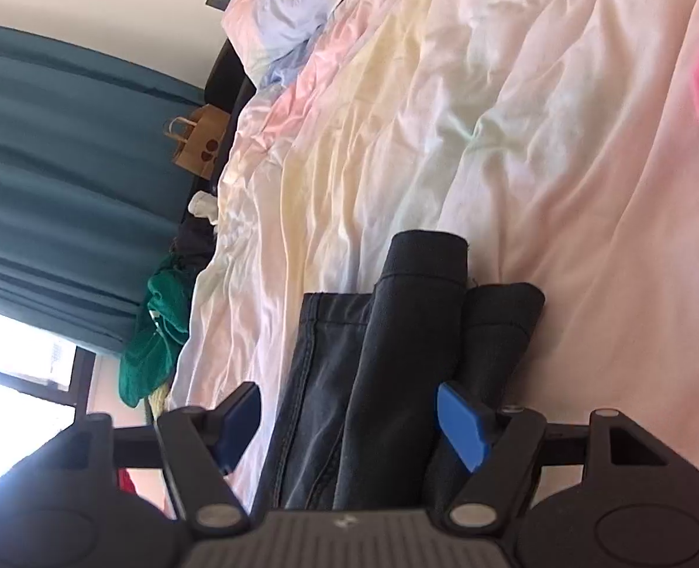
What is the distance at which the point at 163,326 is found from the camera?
55.76 inches

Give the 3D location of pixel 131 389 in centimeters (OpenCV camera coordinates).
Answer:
(-83.8, 40.5, 149.2)

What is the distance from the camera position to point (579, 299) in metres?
0.173

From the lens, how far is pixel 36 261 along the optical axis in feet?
4.778

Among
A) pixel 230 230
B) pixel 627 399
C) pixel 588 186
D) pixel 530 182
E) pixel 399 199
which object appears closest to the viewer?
pixel 627 399

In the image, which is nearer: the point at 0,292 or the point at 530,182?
the point at 530,182

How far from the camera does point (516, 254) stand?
0.695 ft

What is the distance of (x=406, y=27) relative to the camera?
0.393 meters

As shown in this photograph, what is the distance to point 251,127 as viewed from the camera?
0.809 metres

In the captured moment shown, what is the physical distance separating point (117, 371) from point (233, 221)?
1.304 meters

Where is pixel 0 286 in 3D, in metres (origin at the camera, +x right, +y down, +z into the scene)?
(-1.411, 0.005, 1.346)

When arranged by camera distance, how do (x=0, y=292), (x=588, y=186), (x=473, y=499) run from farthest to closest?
(x=0, y=292) > (x=588, y=186) > (x=473, y=499)

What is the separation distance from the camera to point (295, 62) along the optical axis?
724mm

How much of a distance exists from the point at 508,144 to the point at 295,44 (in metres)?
0.694

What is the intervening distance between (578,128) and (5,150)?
2107mm

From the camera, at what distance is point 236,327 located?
1.959 ft

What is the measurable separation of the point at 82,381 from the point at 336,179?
176.0 centimetres

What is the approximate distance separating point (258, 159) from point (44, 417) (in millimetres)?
1730

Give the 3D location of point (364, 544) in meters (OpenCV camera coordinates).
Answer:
(0.002, 0.035, 0.051)

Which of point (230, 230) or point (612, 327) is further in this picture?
point (230, 230)

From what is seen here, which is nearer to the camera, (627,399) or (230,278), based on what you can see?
(627,399)

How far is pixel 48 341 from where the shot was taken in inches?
63.30

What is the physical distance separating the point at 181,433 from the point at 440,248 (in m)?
0.141
